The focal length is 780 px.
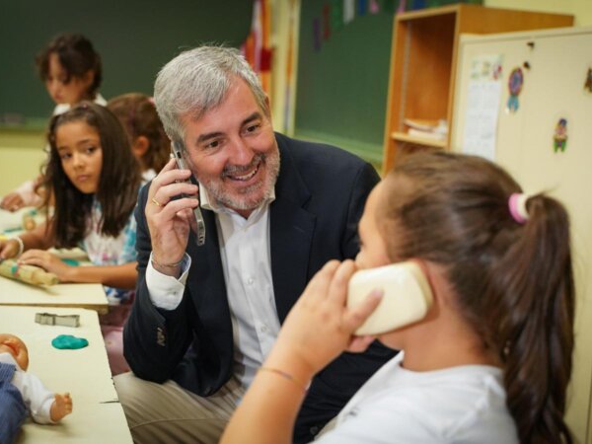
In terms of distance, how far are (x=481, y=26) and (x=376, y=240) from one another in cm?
241

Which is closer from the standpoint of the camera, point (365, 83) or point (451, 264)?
point (451, 264)

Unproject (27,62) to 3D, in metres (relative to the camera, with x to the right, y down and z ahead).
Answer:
(-2.03, -1.20, 5.86)

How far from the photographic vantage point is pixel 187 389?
6.91ft

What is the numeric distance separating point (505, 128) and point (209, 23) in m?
3.69

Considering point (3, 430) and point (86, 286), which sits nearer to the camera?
point (3, 430)

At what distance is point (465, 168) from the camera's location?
1.07 m

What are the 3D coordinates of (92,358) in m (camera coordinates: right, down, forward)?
(-0.47, 0.31, 1.78)

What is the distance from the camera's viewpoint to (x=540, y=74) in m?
2.79

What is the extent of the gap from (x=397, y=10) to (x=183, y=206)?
2798 millimetres

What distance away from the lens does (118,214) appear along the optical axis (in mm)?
2835

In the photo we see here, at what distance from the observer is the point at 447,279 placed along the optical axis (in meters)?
1.05

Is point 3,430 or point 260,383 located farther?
point 3,430

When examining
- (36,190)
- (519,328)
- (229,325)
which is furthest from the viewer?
(36,190)

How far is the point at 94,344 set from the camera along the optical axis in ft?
6.21

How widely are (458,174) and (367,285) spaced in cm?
20

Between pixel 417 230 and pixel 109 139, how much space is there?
6.73 feet

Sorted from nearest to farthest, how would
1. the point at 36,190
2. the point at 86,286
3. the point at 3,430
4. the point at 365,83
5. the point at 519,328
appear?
the point at 519,328
the point at 3,430
the point at 86,286
the point at 36,190
the point at 365,83

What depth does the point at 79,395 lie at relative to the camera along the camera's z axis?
155 cm

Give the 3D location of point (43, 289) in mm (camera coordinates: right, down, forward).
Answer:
(-784, 210, 2421)

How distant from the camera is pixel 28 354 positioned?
5.74ft

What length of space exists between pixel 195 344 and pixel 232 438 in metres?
1.09

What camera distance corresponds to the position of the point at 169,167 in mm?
1904
